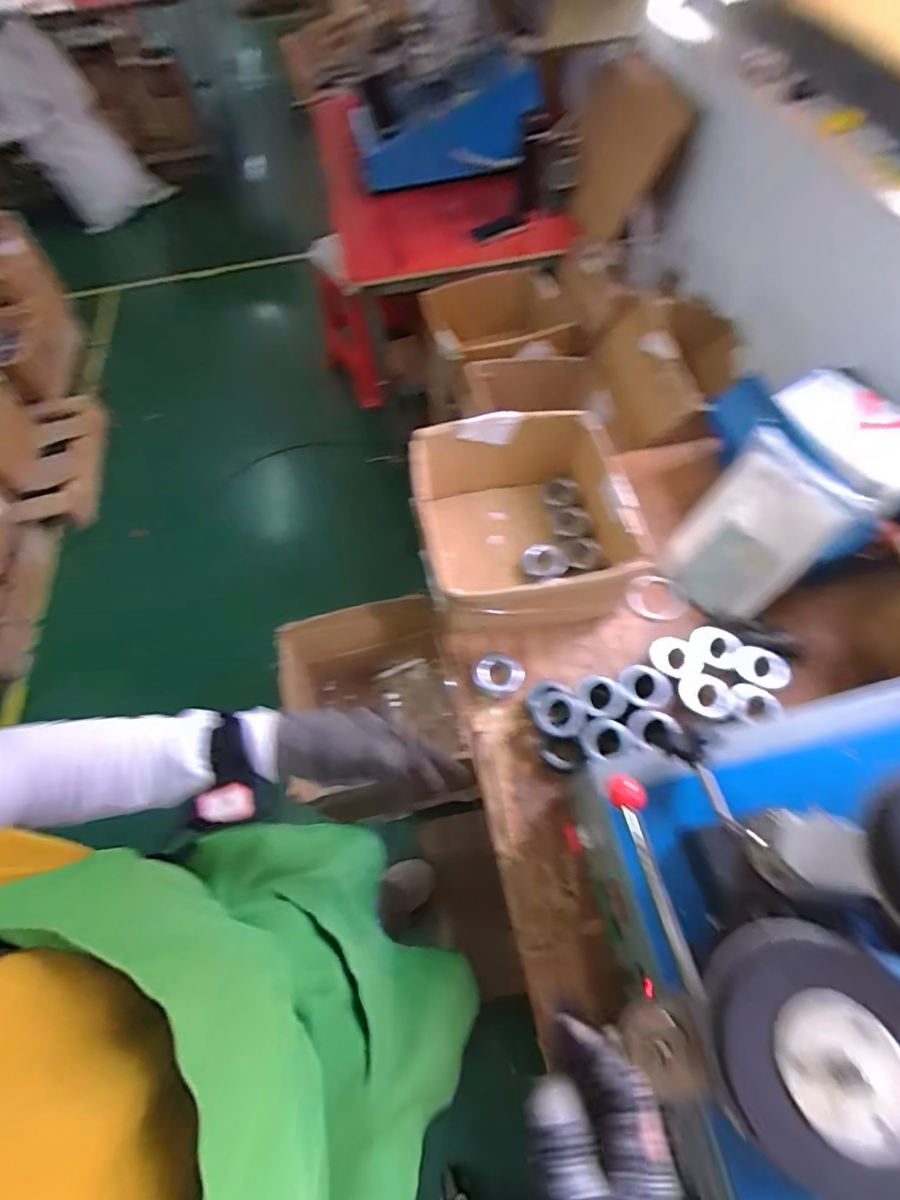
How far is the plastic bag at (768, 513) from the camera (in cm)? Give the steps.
Edges: (821, 470), (702, 612)
Actual size ≈ 30.8 cm
Size in the image = √((821 - 702)² + (612 - 470)²) = 185 px
Focal length ≈ 520 px
Depth = focal length · actual size / size in the image = 520 · 30.8 / 185 = 86.6 cm
